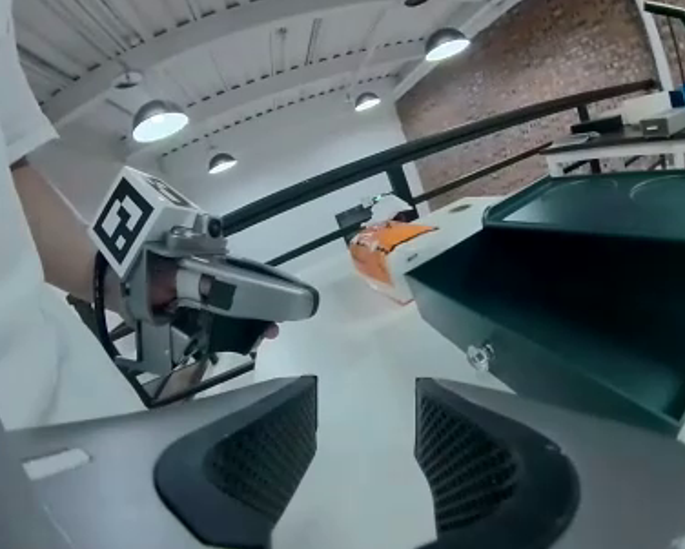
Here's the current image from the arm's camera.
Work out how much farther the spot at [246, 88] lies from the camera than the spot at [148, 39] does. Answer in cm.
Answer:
Just about 194 cm.
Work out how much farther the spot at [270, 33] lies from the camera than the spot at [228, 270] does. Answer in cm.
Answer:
Just about 254 cm.
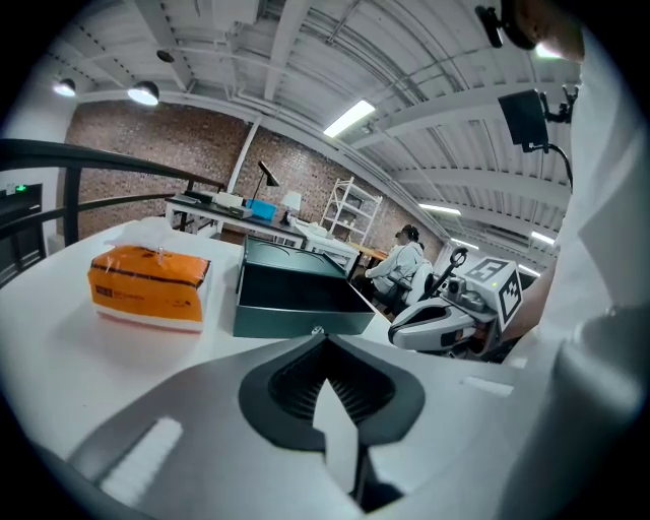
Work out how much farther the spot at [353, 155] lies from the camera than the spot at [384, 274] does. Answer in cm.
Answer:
Just about 149 cm.
